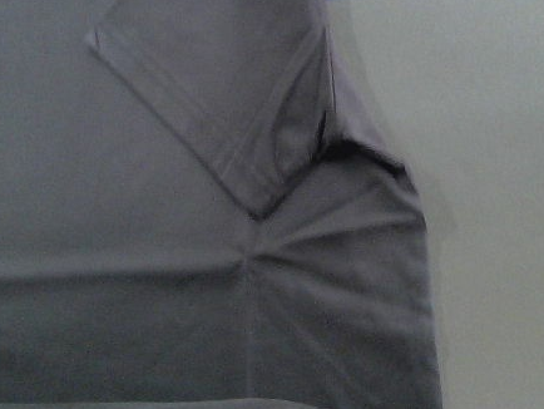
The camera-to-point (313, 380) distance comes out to thirty-three centimetres.
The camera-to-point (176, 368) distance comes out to thirty-six centimetres.
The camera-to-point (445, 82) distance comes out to thirty-one centimetres.
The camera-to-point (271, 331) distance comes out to thirty-four centimetres.
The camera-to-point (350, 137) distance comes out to thirty-three centimetres.
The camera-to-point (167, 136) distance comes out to thirty-seven centimetres.
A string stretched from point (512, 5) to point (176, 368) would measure twenty-nine centimetres.
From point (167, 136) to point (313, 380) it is seventeen centimetres.
